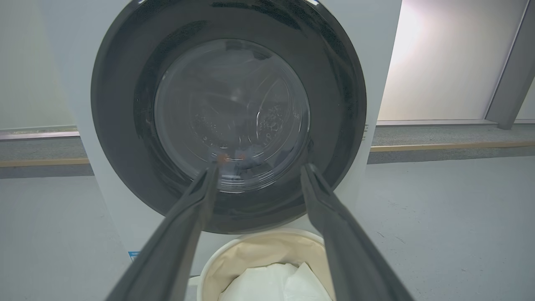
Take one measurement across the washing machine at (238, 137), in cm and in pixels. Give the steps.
True size ≈ 58.6 cm
Edge pixels: (81, 137), (372, 137)
Size in the image = 372 − 81 = 291 px
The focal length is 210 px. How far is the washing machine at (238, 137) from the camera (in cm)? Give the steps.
Depth = focal length × true size ÷ size in the image = 210 × 58.6 ÷ 291 = 42.3 cm
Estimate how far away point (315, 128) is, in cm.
40.2
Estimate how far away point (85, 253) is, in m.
0.71
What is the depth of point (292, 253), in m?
0.54
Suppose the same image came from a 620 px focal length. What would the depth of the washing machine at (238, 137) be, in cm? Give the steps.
Depth = focal length × true size ÷ size in the image = 620 × 58.6 ÷ 291 = 124.9 cm
